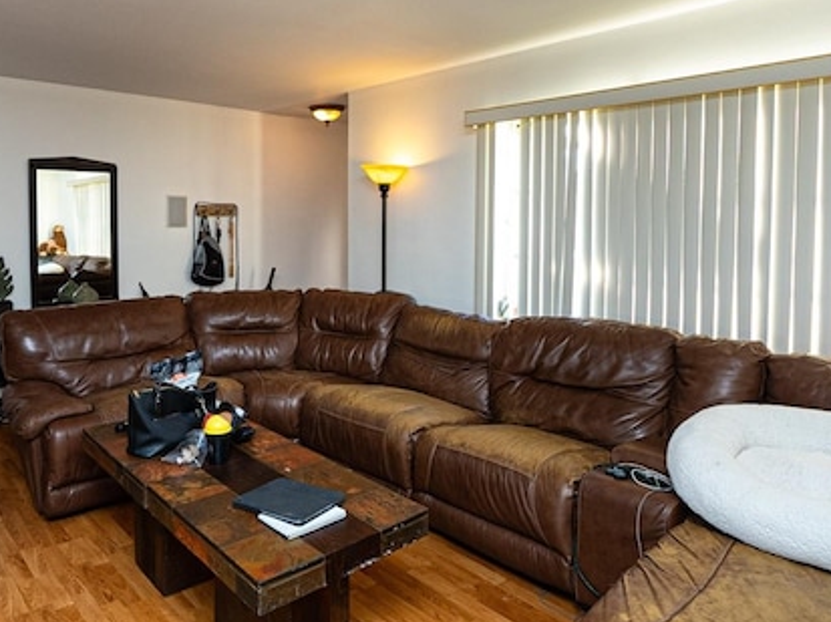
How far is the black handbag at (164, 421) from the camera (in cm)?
244.1
